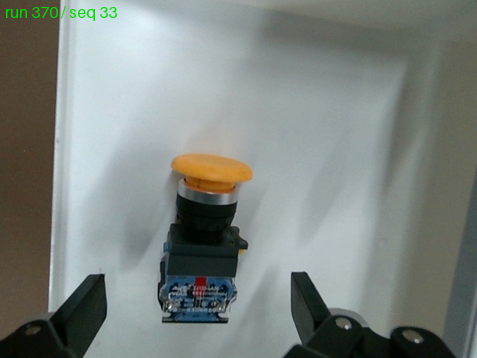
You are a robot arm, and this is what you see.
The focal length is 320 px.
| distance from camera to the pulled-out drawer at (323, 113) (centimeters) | 18.3 |
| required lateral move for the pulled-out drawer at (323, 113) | right |
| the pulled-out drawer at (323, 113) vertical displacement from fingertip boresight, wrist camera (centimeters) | 8.6 up |
